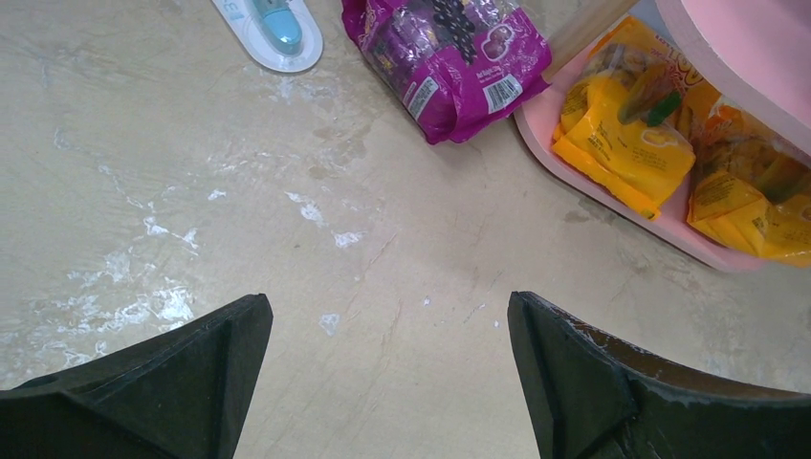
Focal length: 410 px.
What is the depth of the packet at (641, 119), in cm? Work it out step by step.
Real size ≈ 13.3 cm
Opposite edges: (581, 77), (694, 156)
Size in the image = √((694 - 581)² + (156 - 77)²) = 138 px
Depth = focal length · real size / size in the image = 410 · 13.3 / 138 = 39.5 cm
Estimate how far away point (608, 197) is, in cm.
42.2
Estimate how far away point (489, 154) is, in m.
0.42
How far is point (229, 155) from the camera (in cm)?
32.8
